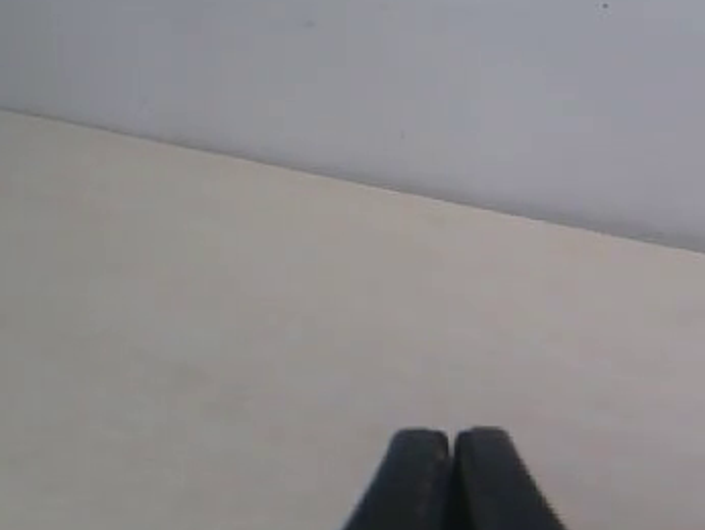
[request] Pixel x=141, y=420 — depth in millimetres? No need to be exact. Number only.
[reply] 559
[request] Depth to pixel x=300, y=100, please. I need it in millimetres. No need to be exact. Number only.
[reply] 826
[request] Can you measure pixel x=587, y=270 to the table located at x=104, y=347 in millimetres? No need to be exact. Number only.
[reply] 319
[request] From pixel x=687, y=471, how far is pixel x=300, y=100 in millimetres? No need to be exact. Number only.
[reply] 456
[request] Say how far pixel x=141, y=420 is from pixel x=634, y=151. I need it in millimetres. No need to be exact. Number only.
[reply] 379
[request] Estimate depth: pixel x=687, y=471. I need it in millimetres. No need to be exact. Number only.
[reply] 500
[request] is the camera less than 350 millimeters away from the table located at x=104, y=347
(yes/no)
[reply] No.
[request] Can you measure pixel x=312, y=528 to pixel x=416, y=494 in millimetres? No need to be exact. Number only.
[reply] 396
